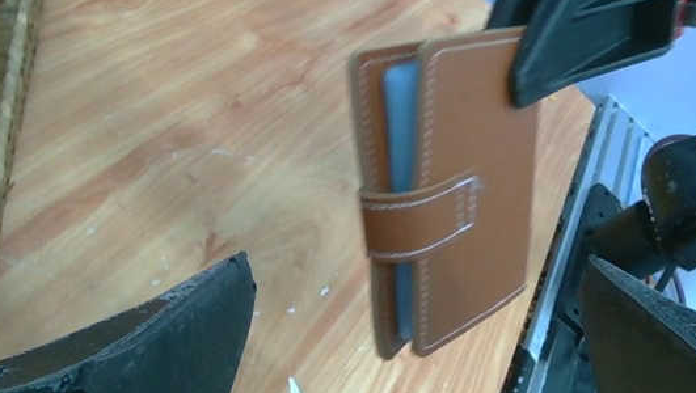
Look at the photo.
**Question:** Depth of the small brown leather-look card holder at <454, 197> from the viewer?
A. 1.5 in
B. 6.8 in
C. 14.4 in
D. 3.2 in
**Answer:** B

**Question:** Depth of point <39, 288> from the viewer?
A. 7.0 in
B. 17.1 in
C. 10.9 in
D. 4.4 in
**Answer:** C

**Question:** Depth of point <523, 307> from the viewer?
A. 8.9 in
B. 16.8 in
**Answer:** B

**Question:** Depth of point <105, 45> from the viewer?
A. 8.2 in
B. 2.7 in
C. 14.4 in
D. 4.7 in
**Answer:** C

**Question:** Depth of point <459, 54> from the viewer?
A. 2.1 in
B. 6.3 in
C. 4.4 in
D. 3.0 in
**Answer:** B

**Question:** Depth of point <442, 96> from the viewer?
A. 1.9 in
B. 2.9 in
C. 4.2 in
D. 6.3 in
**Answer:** D

